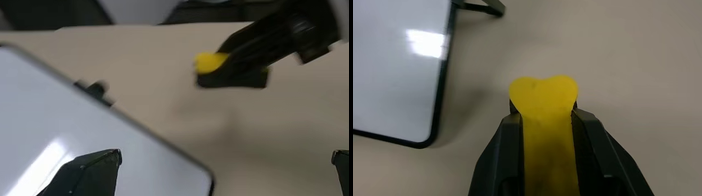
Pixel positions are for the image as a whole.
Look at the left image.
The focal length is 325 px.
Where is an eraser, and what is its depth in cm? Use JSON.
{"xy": [210, 63], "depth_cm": 29.5}
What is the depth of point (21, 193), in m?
0.183
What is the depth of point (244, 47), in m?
0.275
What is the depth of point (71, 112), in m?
0.234
